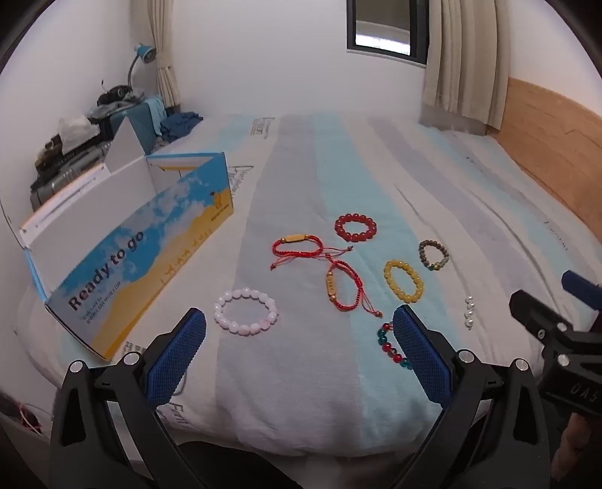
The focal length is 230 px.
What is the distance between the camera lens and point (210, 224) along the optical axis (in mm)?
362

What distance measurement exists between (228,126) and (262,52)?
0.478 metres

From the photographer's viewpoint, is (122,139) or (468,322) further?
(122,139)

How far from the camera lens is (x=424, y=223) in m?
0.405

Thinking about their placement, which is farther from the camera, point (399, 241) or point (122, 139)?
point (122, 139)

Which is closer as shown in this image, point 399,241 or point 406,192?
point 399,241

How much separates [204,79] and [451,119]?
1.533 metres

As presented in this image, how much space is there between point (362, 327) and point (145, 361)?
0.236 meters

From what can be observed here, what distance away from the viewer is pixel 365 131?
3.140 ft

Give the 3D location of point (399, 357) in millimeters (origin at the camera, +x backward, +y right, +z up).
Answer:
(-218, 111, -121)

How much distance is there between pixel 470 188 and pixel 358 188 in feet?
1.390

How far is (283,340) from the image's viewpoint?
0.776 ft

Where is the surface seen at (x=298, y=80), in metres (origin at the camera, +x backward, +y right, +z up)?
(-1.014, -0.001, 0.898)

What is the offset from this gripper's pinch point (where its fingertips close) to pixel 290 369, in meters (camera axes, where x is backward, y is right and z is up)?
(-0.082, -0.009, -0.090)

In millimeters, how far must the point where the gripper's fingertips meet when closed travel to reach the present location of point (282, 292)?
160

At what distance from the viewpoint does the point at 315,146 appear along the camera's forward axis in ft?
2.576

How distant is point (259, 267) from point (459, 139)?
1.390 m

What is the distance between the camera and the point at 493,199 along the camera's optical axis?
1.735ft

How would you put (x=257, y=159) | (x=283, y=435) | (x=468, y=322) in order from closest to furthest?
1. (x=283, y=435)
2. (x=468, y=322)
3. (x=257, y=159)

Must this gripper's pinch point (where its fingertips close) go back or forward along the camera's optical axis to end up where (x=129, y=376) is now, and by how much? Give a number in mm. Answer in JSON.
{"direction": "back", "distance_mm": 79}

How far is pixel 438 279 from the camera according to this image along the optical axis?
0.995 ft

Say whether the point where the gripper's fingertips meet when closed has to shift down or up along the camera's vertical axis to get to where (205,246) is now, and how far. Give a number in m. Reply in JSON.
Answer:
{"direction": "up", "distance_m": 0.037}

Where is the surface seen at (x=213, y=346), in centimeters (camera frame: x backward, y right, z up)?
(-22.4, -9.3, -10.8)

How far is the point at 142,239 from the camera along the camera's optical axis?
230 mm

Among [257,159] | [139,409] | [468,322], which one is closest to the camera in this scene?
[139,409]

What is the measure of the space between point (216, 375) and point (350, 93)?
1.360m

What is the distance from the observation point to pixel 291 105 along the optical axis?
110.7 centimetres
